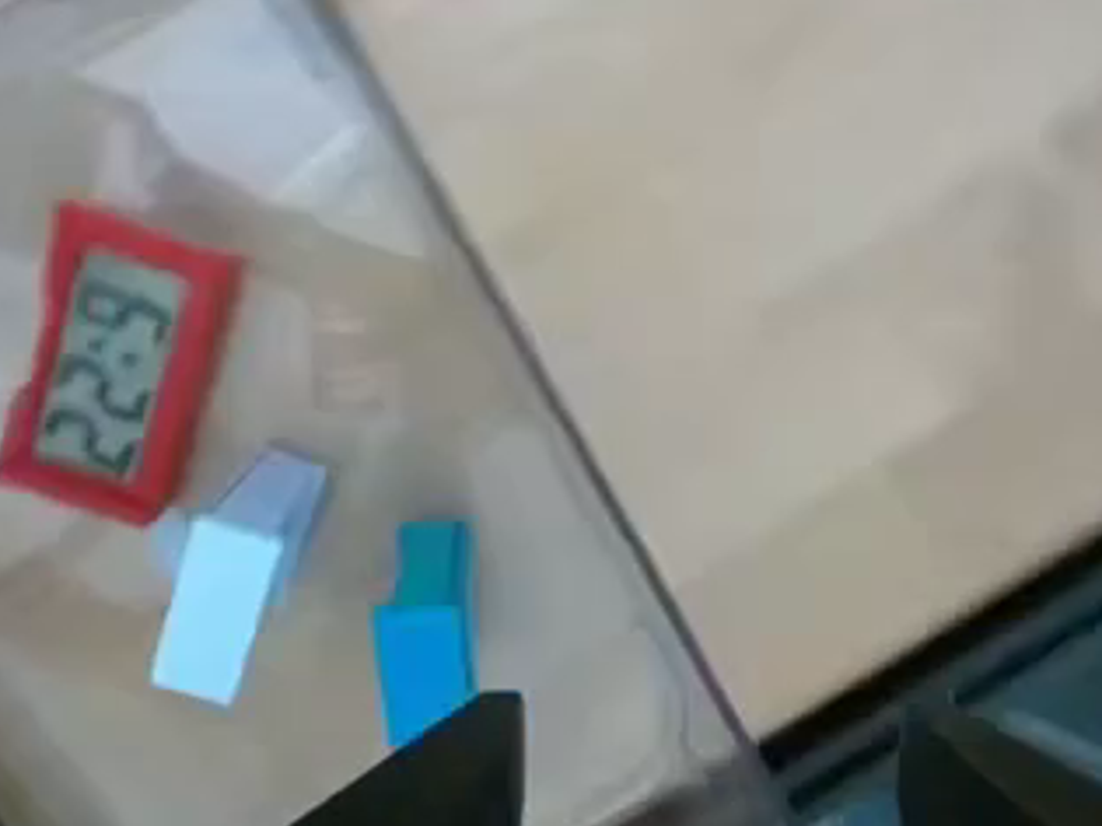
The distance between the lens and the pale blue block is 0.207m.
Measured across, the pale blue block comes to 0.018m.
